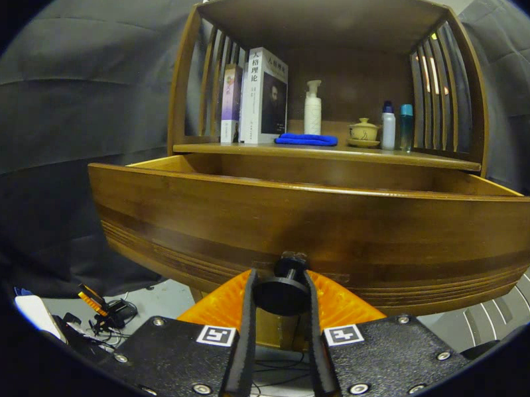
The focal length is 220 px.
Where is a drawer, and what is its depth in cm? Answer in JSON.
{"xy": [424, 236], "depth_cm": 12.7}
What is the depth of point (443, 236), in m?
0.12
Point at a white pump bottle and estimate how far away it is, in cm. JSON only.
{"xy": [312, 101], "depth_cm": 53.1}
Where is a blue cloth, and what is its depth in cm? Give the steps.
Pixel: (312, 140)
Opposite edges: (277, 138), (337, 141)
Size in pixels = sqrt((337 - 277)**2 + (141 - 138)**2) = 60 px
Actual size ~ 14.5 cm
Distance = focal length * actual size / size in pixels = 220 * 14.5 / 60 = 53.2 cm
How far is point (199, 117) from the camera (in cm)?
44.2
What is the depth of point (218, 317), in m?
0.08
